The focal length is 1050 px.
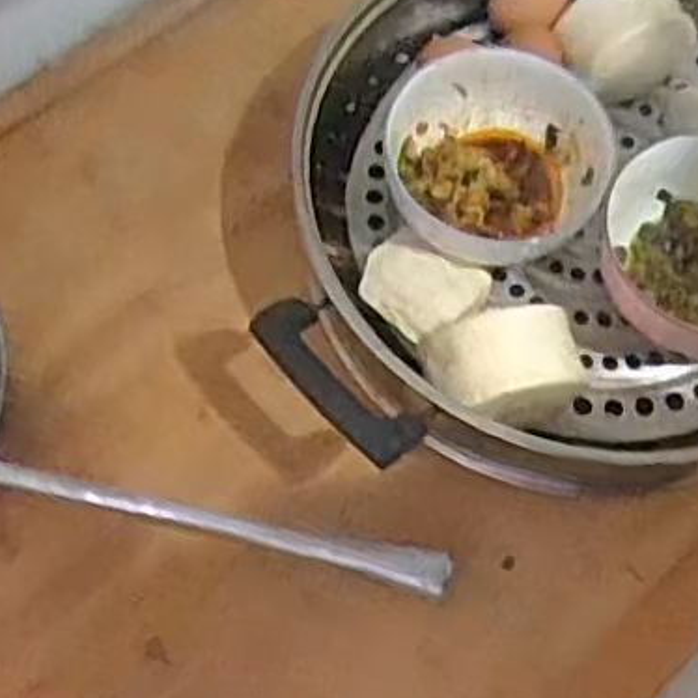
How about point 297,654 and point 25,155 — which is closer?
point 297,654

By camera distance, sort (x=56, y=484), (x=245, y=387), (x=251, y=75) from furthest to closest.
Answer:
(x=251, y=75), (x=245, y=387), (x=56, y=484)

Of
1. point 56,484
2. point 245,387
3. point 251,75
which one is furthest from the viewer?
point 251,75

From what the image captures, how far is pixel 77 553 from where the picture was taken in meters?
0.62

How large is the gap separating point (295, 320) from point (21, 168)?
0.27m

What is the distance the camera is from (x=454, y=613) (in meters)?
0.61

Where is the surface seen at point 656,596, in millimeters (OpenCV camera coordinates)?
(179, 144, 615)

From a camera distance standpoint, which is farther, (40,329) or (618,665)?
(40,329)

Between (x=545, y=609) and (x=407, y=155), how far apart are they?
289 mm

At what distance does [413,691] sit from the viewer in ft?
1.94

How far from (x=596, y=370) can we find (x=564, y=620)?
0.15m

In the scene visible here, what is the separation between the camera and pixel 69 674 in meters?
0.60

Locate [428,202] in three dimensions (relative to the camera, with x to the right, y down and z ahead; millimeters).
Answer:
(50, -92, 654)

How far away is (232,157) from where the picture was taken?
719mm

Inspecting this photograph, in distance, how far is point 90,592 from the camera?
2.014 ft

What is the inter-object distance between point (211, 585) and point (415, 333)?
187 mm

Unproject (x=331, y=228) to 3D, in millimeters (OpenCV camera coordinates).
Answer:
(-12, -79, 692)

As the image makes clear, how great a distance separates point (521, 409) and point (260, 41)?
1.160 feet

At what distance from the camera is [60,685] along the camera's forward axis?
0.59 meters

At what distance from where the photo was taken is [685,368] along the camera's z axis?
63.7 centimetres

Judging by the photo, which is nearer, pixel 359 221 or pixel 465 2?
pixel 359 221

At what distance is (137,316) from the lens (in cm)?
68.2

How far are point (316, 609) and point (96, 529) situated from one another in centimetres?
13.7
